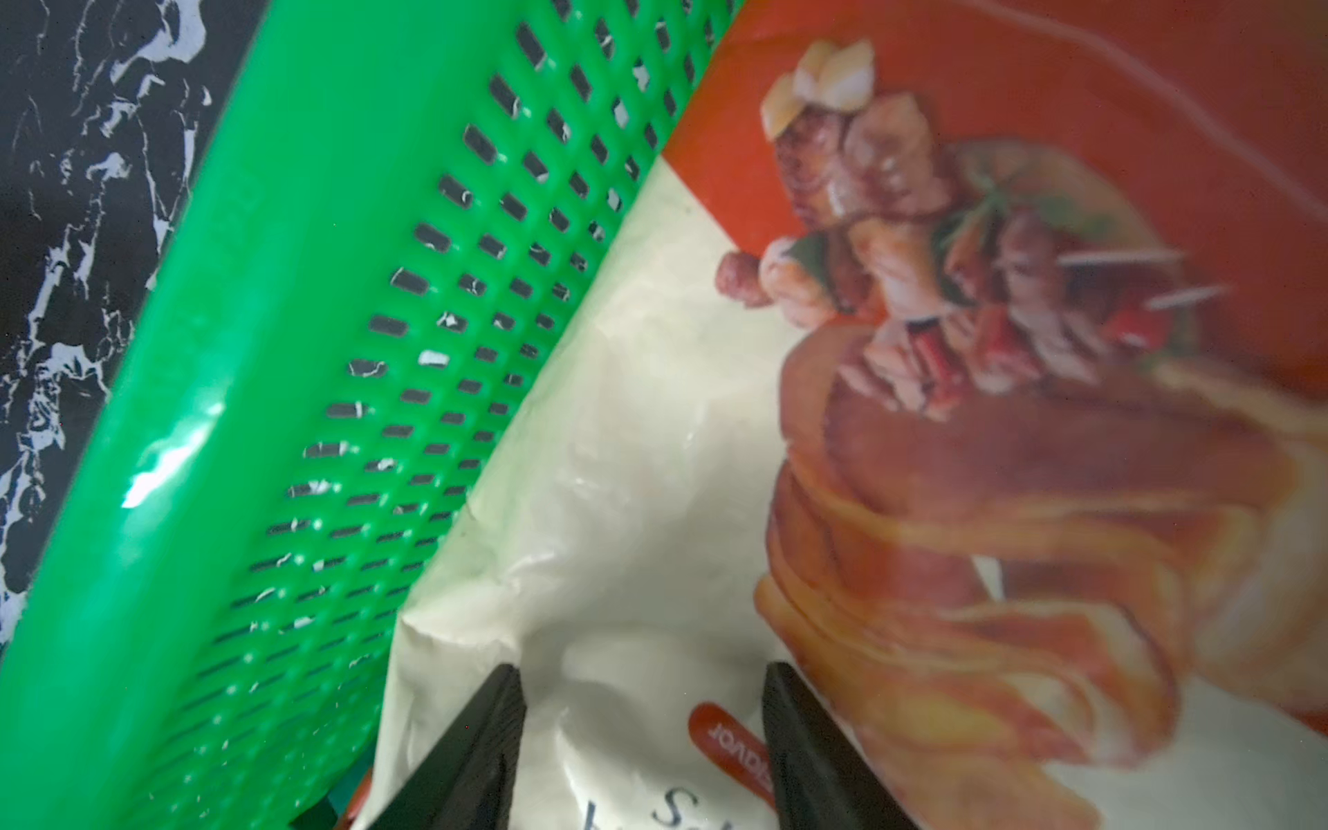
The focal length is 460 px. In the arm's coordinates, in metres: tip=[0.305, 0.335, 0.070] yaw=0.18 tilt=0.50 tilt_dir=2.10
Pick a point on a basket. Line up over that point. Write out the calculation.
Basket: pixel (436, 148)
Where the gripper would land: (647, 685)
Gap right in the image ≈ -0.027 m
Gap up in the image ≈ 0.087 m
Image right, in the arm's axes = (cos(yaw), sin(yaw)) = (cos(0.18), sin(0.18)) = (0.984, 0.179)
Image up, in the arm's axes = (-sin(yaw), cos(yaw)) = (-0.179, 0.984)
Move = gap right × image right + gap up × image up = -0.027 × (0.984, 0.179) + 0.087 × (-0.179, 0.984) = (-0.042, 0.081) m
Target = tip + move = (0.305, 0.335) + (-0.042, 0.081) = (0.263, 0.416) m
Length of the move = √((-0.042)² + 0.081²) = 0.091 m
Already lined up (within 0.02 m)? 0.091 ≥ 0.02, so no
